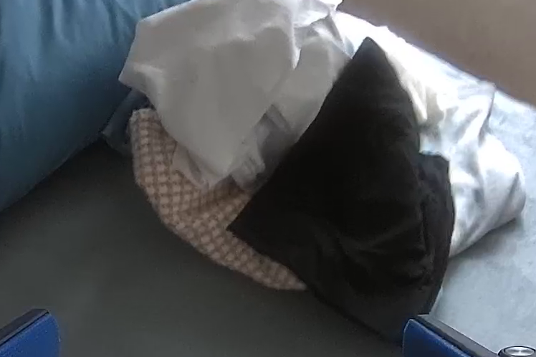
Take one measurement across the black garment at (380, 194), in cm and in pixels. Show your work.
Actual size ≈ 20.7 cm
Edges: (301, 136), (449, 244)
Size in the image = √((449 - 301)² + (244 - 136)²) = 183 px
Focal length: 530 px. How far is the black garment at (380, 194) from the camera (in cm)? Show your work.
Depth = focal length × actual size / size in the image = 530 × 20.7 / 183 = 60.0 cm
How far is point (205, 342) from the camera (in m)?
0.522
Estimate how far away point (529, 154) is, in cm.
77.0
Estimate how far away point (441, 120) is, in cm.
72.2
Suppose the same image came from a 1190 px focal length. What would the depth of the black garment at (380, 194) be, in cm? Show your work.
Depth = focal length × actual size / size in the image = 1190 × 20.7 / 183 = 134.6 cm
